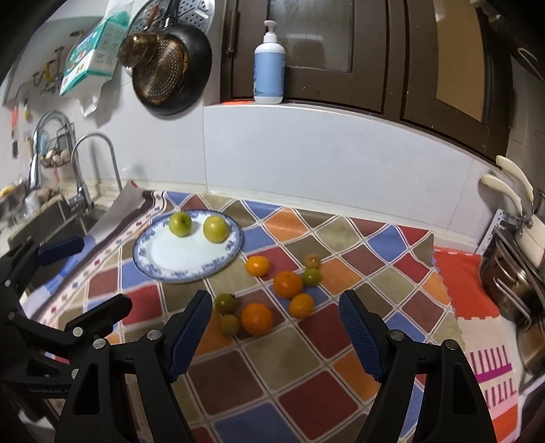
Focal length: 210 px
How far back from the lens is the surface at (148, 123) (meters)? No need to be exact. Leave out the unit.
0.40
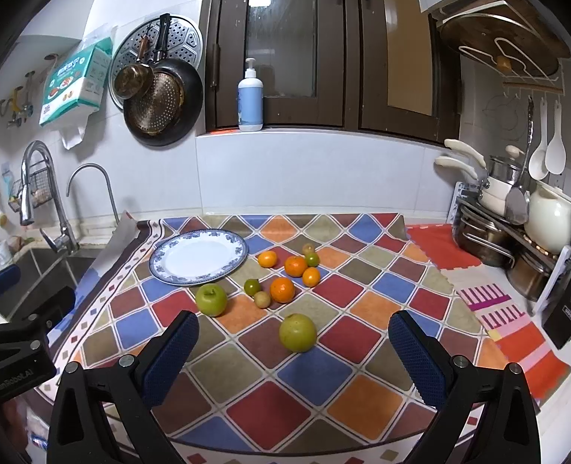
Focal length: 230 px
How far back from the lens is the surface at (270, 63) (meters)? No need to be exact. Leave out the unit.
0.49
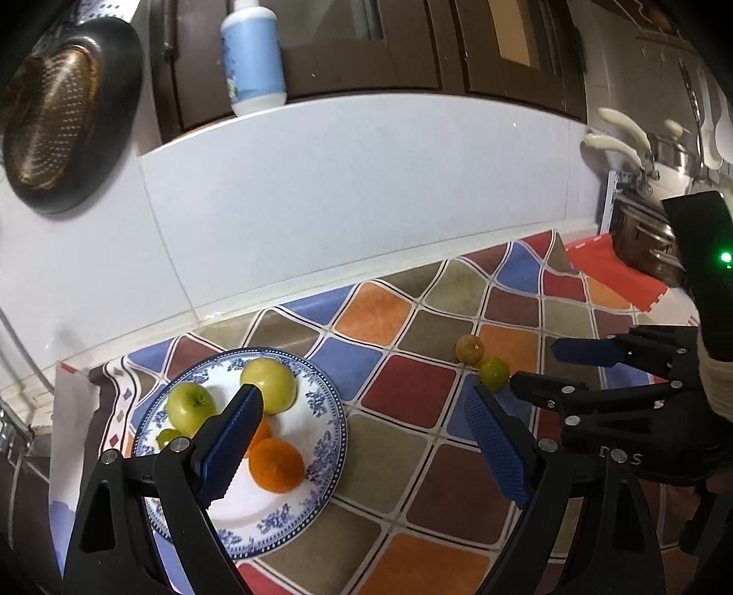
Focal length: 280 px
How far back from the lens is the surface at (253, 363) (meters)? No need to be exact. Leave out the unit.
0.22
